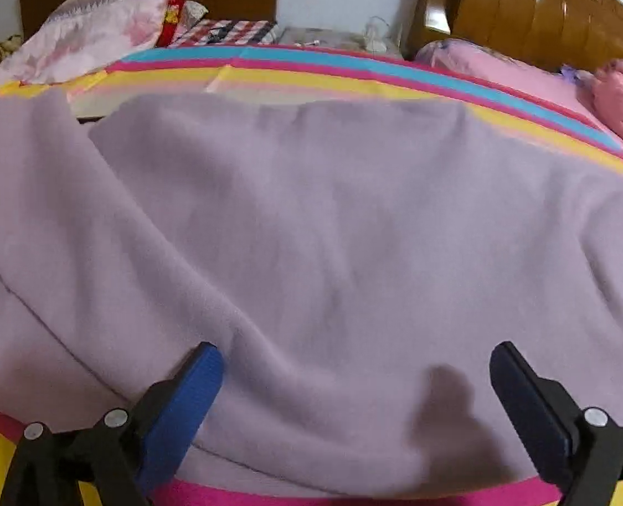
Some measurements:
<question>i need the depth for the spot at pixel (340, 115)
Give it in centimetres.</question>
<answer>Around 23.2 centimetres.</answer>
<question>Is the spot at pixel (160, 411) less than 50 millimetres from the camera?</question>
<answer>No.</answer>
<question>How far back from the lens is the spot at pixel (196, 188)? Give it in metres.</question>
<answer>Around 0.179 metres.</answer>
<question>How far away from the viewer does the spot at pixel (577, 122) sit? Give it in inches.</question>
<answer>Around 15.8 inches.</answer>
